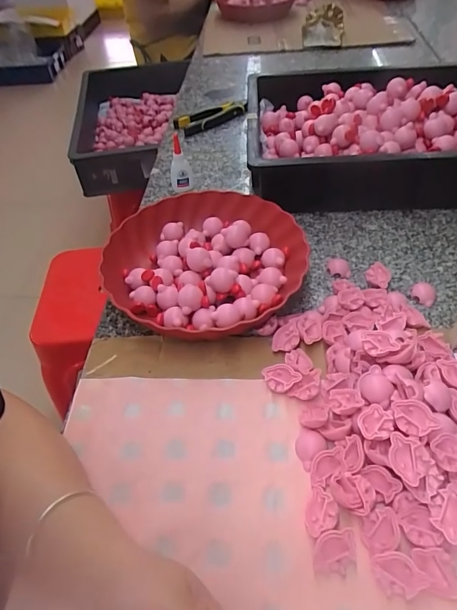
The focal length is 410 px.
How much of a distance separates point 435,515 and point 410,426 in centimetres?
6.4

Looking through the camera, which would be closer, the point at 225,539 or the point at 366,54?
the point at 225,539

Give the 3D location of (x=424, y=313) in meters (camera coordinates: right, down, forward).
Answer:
(0.222, 0.009, 0.467)

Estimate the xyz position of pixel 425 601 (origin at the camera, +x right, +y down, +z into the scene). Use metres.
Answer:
(0.137, 0.207, 0.287)

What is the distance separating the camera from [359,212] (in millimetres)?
588

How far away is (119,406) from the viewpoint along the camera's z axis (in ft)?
1.329

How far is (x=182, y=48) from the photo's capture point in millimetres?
1274

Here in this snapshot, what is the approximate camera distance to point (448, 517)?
0.994 feet

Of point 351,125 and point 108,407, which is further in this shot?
point 351,125

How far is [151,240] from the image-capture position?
1.749 feet

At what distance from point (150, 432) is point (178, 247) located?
0.761 feet

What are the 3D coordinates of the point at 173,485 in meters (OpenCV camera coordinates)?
(-0.047, 0.154, 0.352)

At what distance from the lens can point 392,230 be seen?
564mm

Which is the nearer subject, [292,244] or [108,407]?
[108,407]

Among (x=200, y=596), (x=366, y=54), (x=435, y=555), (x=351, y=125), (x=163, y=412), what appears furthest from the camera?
(x=366, y=54)

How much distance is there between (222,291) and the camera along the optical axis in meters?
0.465

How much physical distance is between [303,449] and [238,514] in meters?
0.078

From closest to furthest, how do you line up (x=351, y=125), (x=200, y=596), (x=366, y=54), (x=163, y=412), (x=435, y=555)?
(x=200, y=596)
(x=435, y=555)
(x=163, y=412)
(x=351, y=125)
(x=366, y=54)

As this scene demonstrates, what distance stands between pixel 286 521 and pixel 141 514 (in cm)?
11.9

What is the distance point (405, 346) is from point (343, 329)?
0.072 metres

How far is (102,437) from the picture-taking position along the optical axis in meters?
0.384

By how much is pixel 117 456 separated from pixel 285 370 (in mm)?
175

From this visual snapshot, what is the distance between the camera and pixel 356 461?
34.5cm
